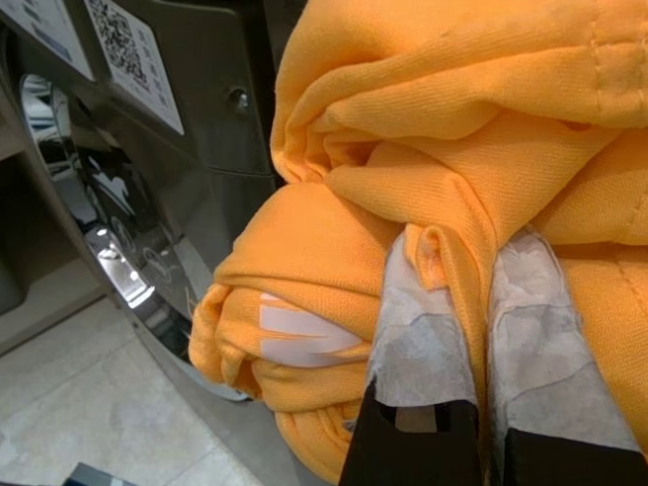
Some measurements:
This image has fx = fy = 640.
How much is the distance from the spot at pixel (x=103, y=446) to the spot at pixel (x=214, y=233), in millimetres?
Around 889 millimetres, point to point.

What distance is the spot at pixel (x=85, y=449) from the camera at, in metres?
I'd estimate 1.288 metres.

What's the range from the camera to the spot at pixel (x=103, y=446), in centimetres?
Roughly 128.7 centimetres.

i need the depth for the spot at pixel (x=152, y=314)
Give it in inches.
I'd estimate 38.8 inches.

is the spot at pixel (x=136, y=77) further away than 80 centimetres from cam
no

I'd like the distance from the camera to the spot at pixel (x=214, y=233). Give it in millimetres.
That's 561 millimetres.

